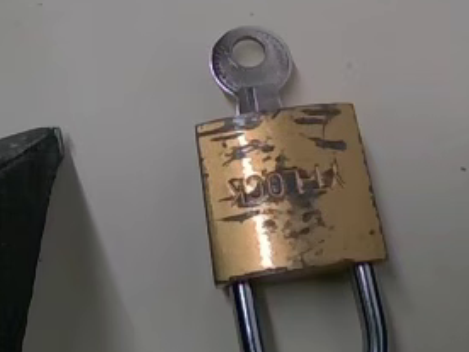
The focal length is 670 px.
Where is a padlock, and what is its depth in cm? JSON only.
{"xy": [288, 187], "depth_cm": 9.3}
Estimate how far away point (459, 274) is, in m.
0.099
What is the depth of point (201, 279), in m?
0.099
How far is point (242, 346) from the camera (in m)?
0.092
